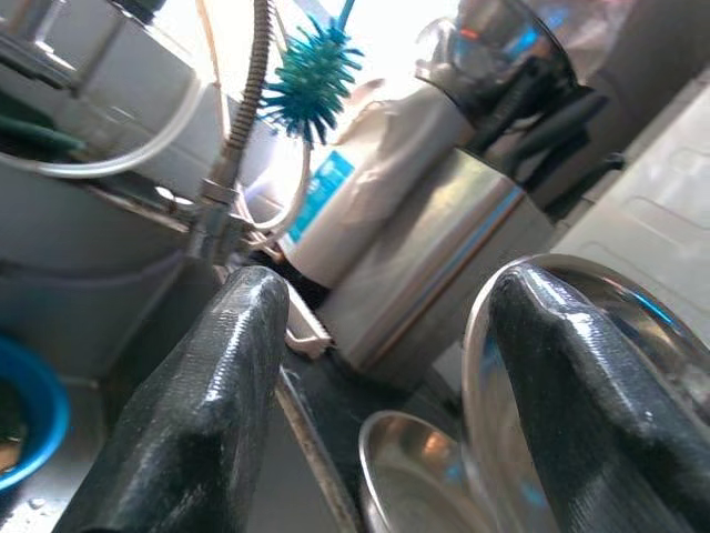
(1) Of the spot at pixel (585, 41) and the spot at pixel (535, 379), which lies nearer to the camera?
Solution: spot at pixel (535, 379)
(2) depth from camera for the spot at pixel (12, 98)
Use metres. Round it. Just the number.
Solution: 0.35
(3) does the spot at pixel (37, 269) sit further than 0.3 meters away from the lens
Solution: Yep
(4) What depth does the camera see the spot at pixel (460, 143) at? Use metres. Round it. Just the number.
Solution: 0.44
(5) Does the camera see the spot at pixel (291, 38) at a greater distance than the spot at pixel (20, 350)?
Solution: Nope
